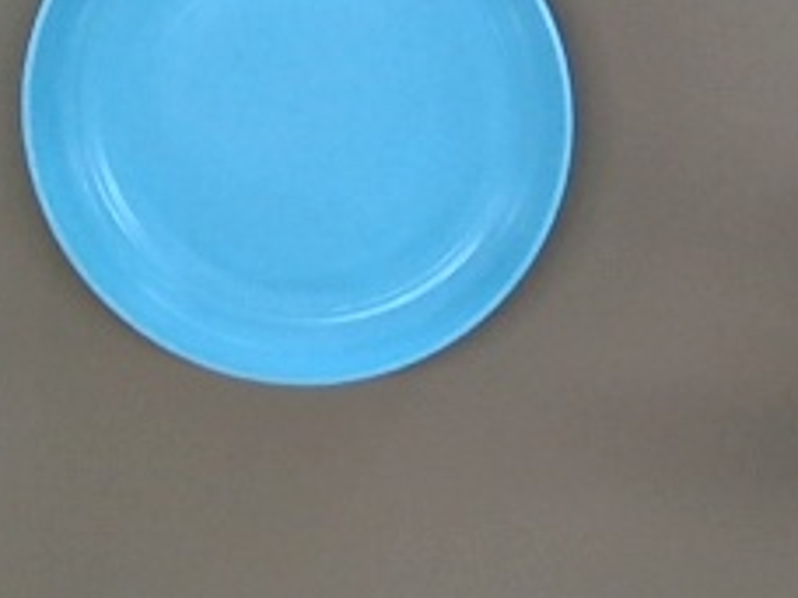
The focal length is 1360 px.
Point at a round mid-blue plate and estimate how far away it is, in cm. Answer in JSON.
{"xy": [295, 99], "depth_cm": 50.8}
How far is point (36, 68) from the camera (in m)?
0.491
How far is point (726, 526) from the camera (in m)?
0.555
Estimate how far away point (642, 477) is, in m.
0.550
